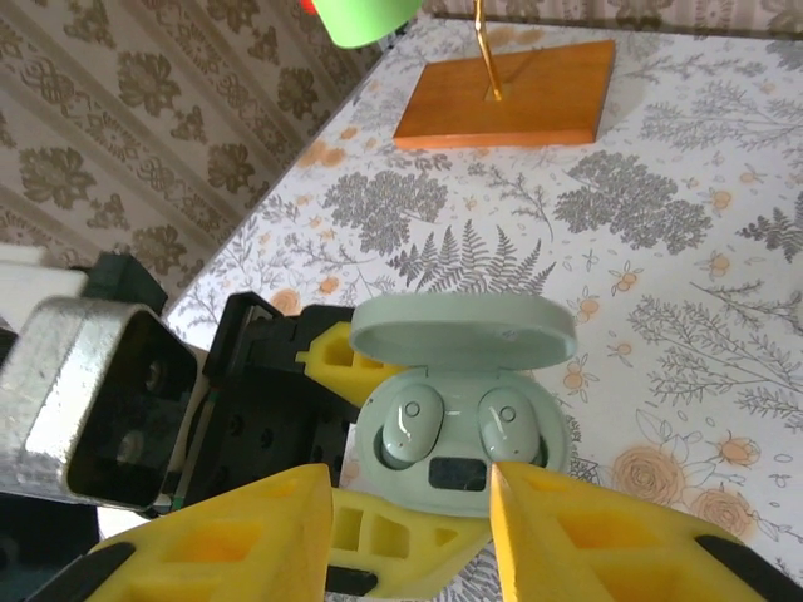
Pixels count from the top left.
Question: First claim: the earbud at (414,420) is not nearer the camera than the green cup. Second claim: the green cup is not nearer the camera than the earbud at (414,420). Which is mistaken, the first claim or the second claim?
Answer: The first claim.

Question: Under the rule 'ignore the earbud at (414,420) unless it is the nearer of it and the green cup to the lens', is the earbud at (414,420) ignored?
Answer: No.

